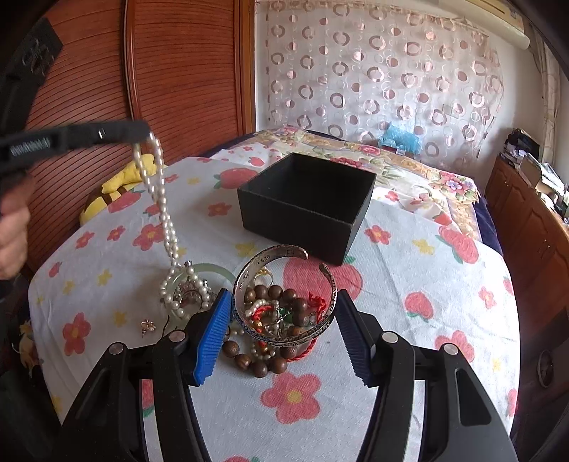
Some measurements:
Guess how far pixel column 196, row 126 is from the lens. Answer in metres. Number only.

0.972

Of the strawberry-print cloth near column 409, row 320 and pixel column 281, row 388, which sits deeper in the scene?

strawberry-print cloth near column 409, row 320

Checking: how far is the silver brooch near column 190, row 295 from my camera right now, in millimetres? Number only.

189

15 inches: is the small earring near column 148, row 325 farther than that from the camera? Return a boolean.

false

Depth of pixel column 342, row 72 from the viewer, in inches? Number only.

58.2

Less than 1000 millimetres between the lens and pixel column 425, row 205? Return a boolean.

true

